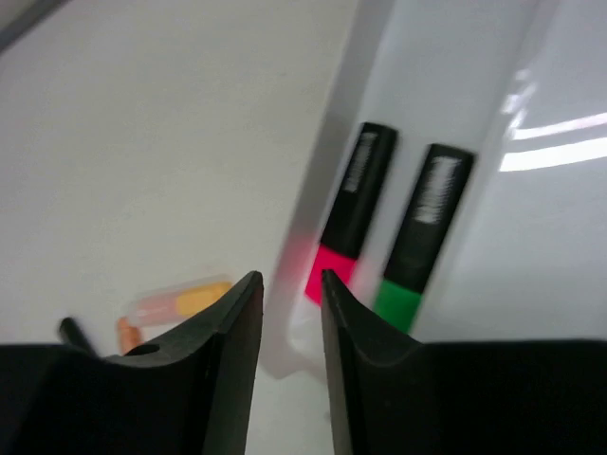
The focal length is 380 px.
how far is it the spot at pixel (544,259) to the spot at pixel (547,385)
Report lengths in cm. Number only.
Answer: 16
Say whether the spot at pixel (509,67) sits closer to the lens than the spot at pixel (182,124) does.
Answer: yes
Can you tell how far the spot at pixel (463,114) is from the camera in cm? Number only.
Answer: 18
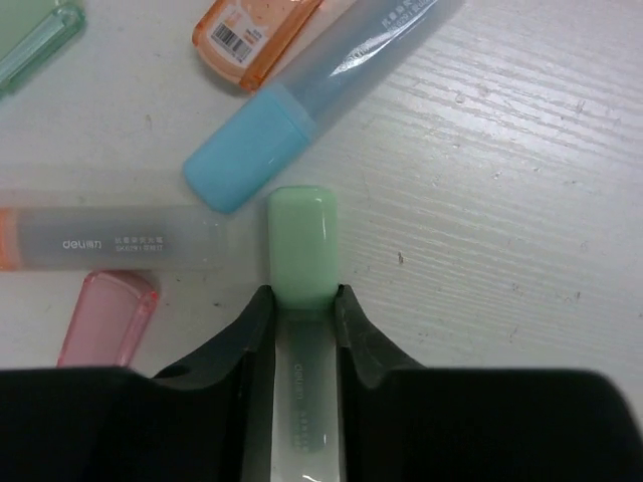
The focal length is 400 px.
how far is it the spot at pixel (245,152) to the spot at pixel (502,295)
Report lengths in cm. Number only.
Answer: 11
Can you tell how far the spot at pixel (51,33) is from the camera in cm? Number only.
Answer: 14
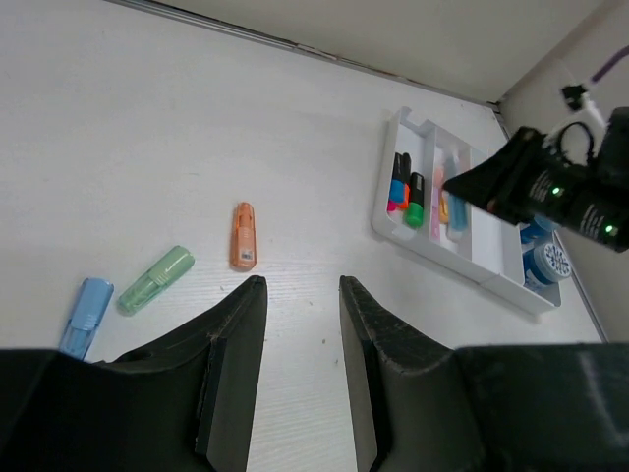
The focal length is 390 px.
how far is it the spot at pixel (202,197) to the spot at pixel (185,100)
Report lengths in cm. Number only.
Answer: 15
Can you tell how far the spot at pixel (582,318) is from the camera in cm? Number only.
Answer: 68
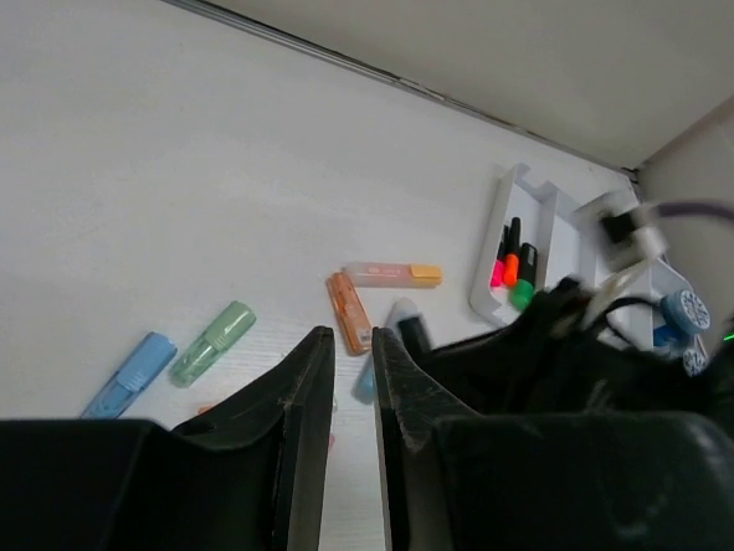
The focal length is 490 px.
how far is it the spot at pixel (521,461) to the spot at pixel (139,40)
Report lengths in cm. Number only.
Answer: 62
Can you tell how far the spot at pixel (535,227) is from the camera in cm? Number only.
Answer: 69
